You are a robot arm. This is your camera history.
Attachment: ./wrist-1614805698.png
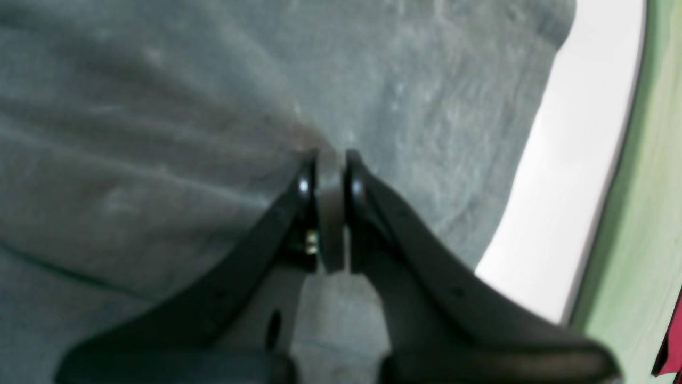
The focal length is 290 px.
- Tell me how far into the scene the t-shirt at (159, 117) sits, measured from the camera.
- It's 3.9 inches away.
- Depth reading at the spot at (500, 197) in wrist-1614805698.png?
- Roughly 6.1 inches from the viewpoint.
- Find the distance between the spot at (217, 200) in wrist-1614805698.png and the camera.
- It's 4.2 inches away.
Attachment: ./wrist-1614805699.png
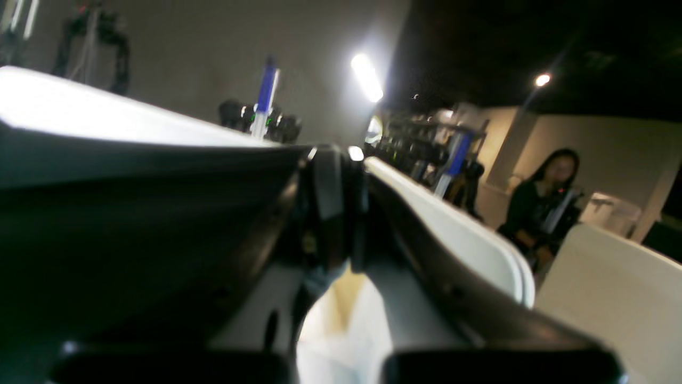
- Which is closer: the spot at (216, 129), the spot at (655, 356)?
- Looks like the spot at (216, 129).
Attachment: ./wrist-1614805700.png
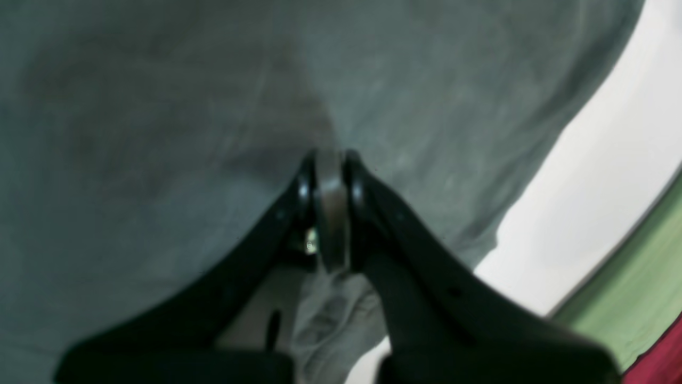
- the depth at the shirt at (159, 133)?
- Around 4.0 inches.
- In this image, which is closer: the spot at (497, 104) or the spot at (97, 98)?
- The nearer one is the spot at (97, 98).
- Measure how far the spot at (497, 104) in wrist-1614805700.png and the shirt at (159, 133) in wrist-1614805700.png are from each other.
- roughly 5.6 inches
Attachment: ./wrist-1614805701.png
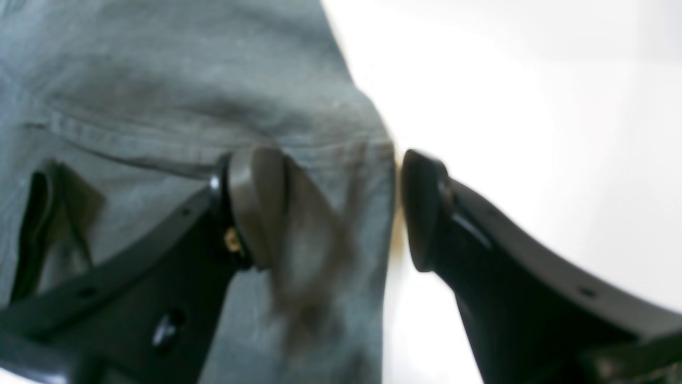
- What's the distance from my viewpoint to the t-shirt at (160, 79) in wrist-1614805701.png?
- I'd say 4.1 inches.
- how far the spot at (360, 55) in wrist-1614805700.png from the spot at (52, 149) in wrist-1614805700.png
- Just about 4.3 inches.
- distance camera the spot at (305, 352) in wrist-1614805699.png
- That's 27.8 inches.
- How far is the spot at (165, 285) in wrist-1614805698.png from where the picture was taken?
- Its depth is about 4.1 inches.
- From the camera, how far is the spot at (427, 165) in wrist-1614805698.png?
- Its depth is about 5.3 inches.
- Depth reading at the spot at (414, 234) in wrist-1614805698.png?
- The depth is 2.9 inches.
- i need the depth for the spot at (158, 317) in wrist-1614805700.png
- About 2.0 inches.
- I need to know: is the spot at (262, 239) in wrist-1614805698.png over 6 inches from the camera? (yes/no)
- no
